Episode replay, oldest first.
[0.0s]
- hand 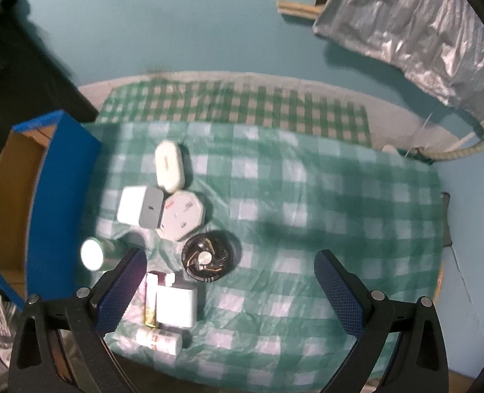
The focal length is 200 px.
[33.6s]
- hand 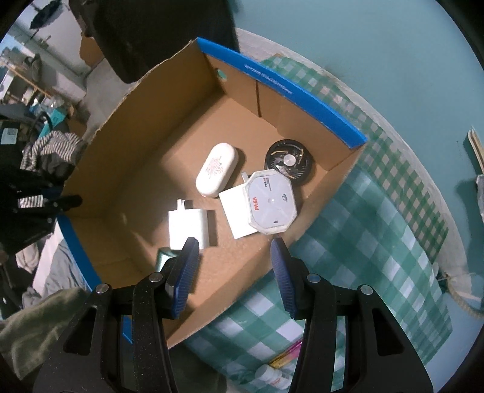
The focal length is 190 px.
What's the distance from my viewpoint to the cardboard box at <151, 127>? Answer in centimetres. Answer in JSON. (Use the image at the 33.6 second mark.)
{"answer_cm": 23.2}
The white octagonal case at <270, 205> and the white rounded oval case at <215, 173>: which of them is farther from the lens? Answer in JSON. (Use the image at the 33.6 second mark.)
{"answer": "white rounded oval case"}
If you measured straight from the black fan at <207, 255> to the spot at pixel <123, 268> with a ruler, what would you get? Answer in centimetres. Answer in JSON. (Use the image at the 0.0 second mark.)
{"answer_cm": 14.4}
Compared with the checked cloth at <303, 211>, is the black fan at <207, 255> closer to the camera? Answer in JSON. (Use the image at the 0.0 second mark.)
{"answer": true}
